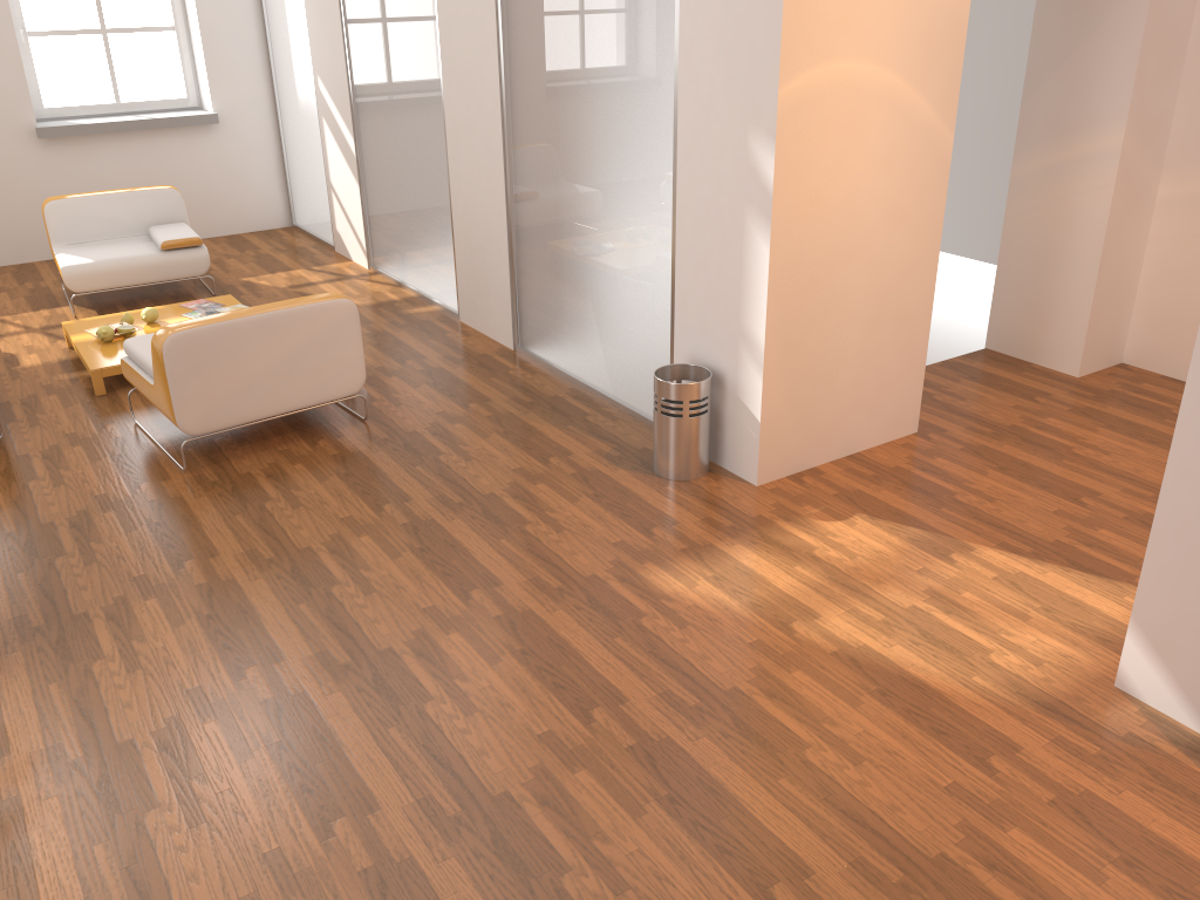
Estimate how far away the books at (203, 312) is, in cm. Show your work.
Opposite edges: (182, 315), (223, 306)
True span ≈ 25.7 cm
Apparent span = √((223 - 182)² + (315 - 306)²) = 42 px
Focal length ≈ 1040 px
Depth = focal length · true span / apparent span = 1040 · 25.7 / 42 = 636.4 cm
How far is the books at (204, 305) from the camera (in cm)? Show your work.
Opposite edges: (178, 304), (225, 307)
True span ≈ 29.5 cm
Apparent span = √((225 - 178)² + (307 - 304)²) = 47 px
Depth = focal length · true span / apparent span = 1040 · 29.5 / 47 = 652.8 cm
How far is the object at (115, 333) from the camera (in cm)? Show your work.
Opposite edges: (95, 336), (135, 327)
True span ≈ 23.8 cm
Apparent span = √((135 - 95)² + (336 - 327)²) = 41 px
Depth = focal length · true span / apparent span = 1040 · 23.8 / 41 = 603.7 cm
